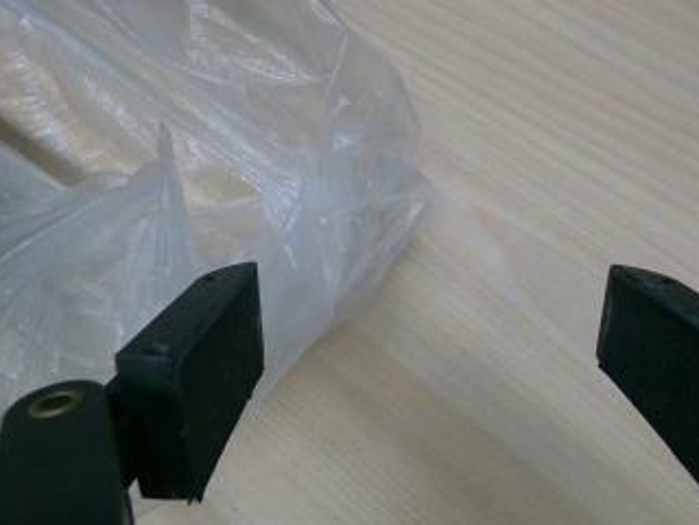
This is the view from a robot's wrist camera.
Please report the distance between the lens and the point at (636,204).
191mm.
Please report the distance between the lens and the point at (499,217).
196mm.
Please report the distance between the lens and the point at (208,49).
239mm.
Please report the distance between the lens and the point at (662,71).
211mm.
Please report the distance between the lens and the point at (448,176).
205mm.
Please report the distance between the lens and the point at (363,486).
169mm.
